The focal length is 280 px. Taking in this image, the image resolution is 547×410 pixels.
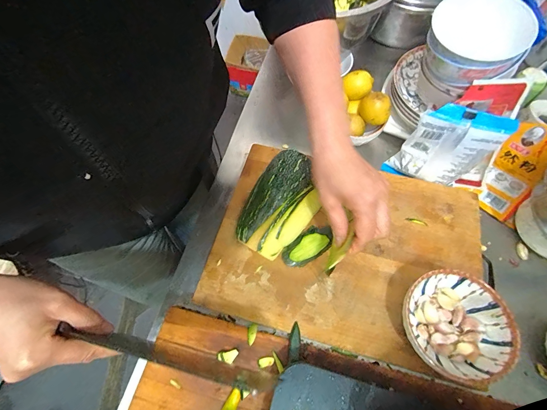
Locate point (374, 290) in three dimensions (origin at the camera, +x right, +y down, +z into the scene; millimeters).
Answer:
(136, 116, 378)

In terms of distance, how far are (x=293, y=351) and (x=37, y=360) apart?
24.7 cm

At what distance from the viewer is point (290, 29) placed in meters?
0.299

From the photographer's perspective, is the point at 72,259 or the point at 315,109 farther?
the point at 72,259

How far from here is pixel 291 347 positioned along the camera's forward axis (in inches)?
13.52

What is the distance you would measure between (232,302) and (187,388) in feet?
0.358

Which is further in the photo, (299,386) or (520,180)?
(520,180)

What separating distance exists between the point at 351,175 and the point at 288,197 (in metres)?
0.118

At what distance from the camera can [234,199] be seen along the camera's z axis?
1.460 feet

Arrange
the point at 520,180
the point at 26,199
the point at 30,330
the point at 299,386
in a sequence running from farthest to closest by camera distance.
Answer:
the point at 520,180 > the point at 26,199 > the point at 299,386 > the point at 30,330

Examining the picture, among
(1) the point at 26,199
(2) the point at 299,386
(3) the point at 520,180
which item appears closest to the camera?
(2) the point at 299,386

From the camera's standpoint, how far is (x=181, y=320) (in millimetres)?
374

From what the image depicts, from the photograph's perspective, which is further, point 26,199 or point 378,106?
point 378,106

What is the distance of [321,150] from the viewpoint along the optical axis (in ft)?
0.984

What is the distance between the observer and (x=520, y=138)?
0.419 meters

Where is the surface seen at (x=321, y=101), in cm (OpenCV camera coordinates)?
(5.1, -10.9, 29.6)

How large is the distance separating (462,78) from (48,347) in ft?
1.851

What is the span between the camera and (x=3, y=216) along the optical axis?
313mm

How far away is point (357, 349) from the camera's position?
1.143 feet

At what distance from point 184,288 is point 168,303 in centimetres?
2.9

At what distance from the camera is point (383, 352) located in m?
0.348

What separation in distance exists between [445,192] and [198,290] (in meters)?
0.403

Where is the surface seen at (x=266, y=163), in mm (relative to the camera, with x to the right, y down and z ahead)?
(-11, -70, 468)
